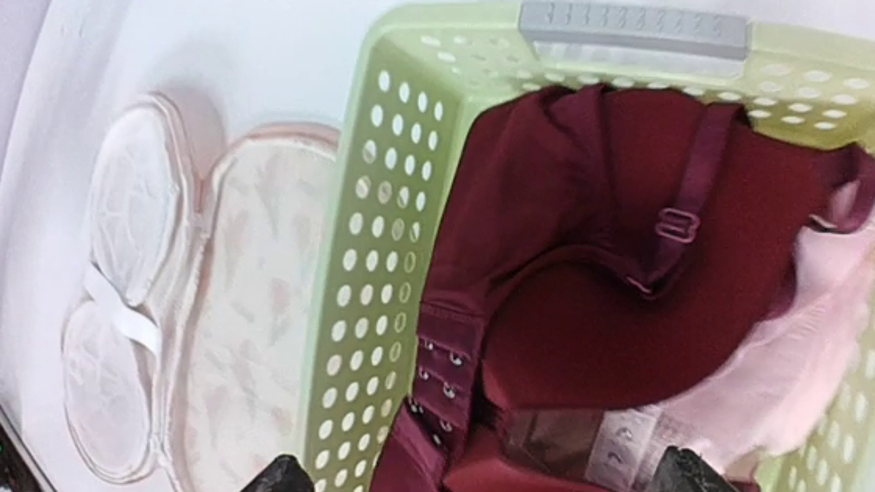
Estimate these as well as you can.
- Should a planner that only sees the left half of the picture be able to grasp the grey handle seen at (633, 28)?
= no
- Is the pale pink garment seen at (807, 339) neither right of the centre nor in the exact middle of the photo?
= no
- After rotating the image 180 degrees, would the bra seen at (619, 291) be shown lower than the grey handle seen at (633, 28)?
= no
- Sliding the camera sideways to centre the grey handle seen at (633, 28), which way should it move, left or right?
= right
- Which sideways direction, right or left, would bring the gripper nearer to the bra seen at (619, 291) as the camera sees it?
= right
